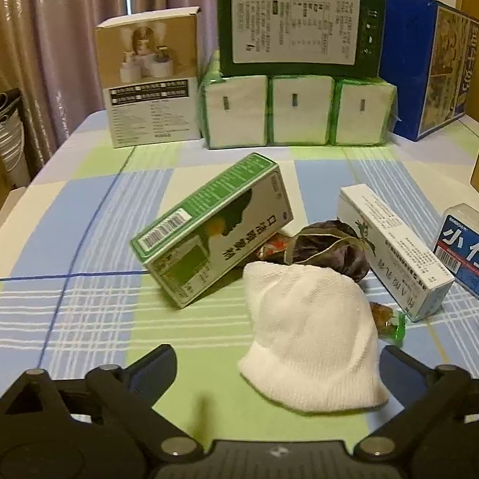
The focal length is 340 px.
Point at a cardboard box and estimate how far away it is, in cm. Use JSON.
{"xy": [205, 235], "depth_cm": 22.2}
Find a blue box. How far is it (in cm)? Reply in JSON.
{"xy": [430, 42], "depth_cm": 36.1}
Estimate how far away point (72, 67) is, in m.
1.046
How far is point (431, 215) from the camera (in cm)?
33.4
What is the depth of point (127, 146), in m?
0.431
